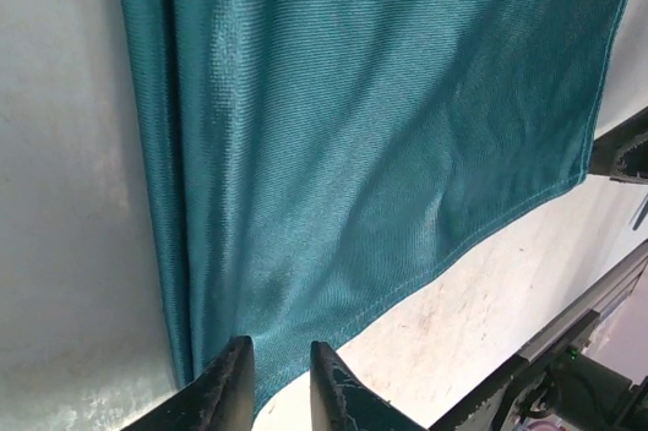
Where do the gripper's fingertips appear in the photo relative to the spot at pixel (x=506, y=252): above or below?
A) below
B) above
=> A)
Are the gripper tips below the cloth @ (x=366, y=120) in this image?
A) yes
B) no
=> A)
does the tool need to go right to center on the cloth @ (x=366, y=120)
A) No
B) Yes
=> B)
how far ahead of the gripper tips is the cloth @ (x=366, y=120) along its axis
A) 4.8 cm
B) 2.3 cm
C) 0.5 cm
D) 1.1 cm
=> A)
